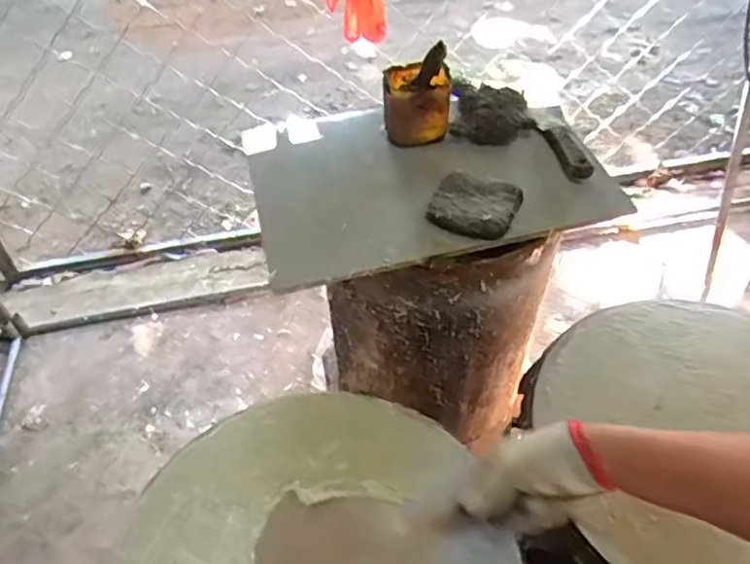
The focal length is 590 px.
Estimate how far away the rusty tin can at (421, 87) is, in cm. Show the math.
Edges: (437, 41), (441, 140)
Physical size across the view ≈ 14.0 cm
Size in pixels = sqrt((441 - 437)^2 + (140 - 41)^2) = 99 px
Depth = focal length * physical size / size in pixels = 590 * 14.0 / 99 = 83.4 cm
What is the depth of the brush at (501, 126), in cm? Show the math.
Edges: (457, 113), (593, 166)
Physical size across the view ≈ 21.3 cm
Size in pixels = sqrt((593 - 457)^2 + (166 - 113)^2) = 146 px
Depth = focal length * physical size / size in pixels = 590 * 21.3 / 146 = 86.1 cm
